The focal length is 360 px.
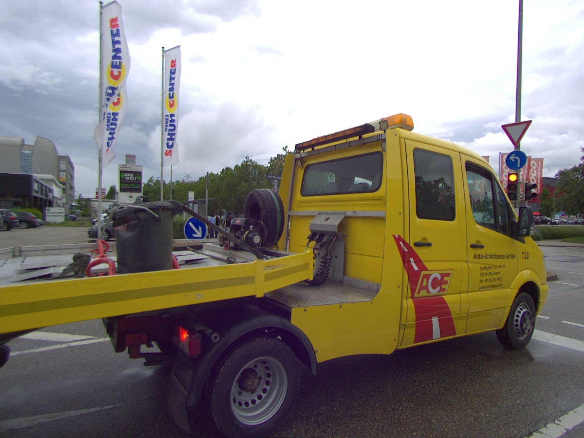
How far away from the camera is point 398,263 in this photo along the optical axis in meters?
3.16

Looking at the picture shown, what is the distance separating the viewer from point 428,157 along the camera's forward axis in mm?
3383

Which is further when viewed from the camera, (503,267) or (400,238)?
(503,267)

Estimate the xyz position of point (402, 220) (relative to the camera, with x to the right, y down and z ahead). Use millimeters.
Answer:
(985, 14, 3222)

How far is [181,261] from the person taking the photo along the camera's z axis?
281 cm

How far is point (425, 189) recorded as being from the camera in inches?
132

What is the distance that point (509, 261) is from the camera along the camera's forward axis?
4.24 metres

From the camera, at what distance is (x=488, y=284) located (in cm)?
402

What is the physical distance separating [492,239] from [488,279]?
0.43m

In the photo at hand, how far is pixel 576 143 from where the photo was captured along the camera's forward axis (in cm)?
3895

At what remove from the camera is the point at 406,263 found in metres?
3.20

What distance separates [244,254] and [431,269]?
1770 mm

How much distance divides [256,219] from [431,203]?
68.7 inches

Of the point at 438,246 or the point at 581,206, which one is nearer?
the point at 438,246

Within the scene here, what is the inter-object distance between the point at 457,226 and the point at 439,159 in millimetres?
673

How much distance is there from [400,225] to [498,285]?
72.1 inches

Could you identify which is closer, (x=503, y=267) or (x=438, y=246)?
(x=438, y=246)

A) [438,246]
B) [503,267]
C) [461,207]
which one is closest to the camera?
[438,246]

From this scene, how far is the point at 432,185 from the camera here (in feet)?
11.7

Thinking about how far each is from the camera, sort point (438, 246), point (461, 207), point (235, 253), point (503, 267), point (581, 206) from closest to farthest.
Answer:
point (235, 253) → point (438, 246) → point (461, 207) → point (503, 267) → point (581, 206)

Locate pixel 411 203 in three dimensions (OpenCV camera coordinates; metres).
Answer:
(1.08, -0.14, 3.28)

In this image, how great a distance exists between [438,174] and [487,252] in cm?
112

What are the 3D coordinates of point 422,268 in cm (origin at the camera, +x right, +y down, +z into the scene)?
(121, 44, 334)
